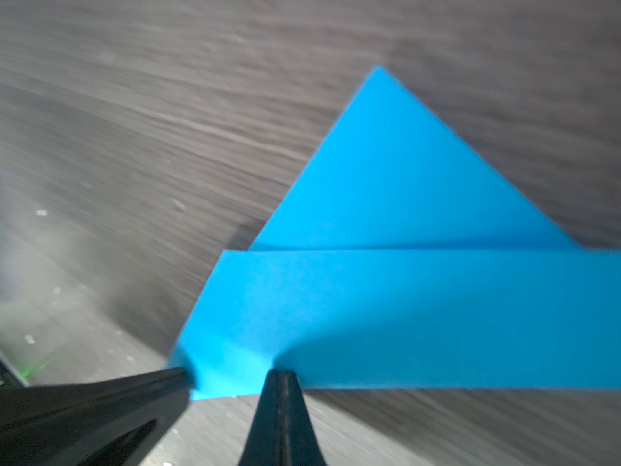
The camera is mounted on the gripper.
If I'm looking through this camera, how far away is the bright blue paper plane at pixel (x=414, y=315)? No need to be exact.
about 3 in
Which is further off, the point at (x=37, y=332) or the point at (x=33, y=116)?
the point at (x=37, y=332)
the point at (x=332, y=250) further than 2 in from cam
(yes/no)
yes
